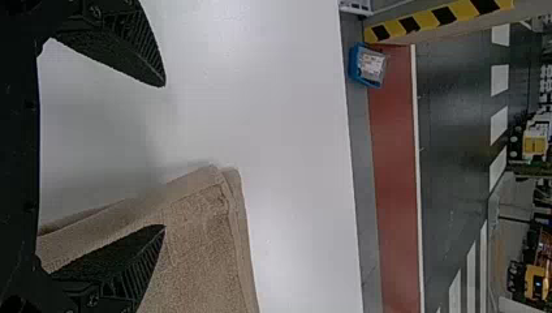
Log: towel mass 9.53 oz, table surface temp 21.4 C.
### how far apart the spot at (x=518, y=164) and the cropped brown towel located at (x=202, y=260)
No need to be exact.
I get 30 ft.

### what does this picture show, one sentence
A gripper's black fingers near a tan towel on a white table, with a marked floor and some equipment off to the right.

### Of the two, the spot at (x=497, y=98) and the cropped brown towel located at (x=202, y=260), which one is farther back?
The spot at (x=497, y=98) is the more distant one.

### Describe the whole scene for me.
A tan towel lies on a white tabletop, with the dark ridged fingers of a gripper reaching in from the left. Beyond the table edge there's a floor with red and dark grey areas and white markings, plus a blue container and a yellow-and-black striped edge. The view looks rotated sideways, and there's yellow equipment in the background at the far right.

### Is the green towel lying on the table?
The towel on the table is tan, not green.

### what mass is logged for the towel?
9.53 oz

